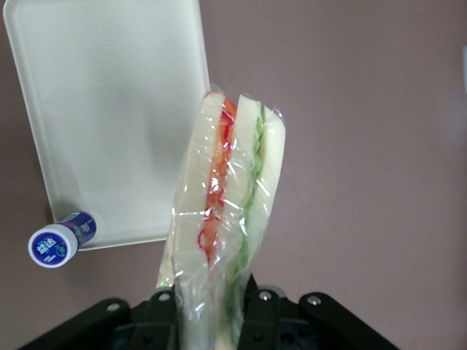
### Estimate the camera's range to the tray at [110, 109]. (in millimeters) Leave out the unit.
417

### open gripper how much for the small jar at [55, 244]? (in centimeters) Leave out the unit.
5.0

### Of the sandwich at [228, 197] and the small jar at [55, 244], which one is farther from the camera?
small jar

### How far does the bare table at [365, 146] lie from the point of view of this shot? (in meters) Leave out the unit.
0.449

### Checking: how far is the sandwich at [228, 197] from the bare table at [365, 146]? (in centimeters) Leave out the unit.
38.7

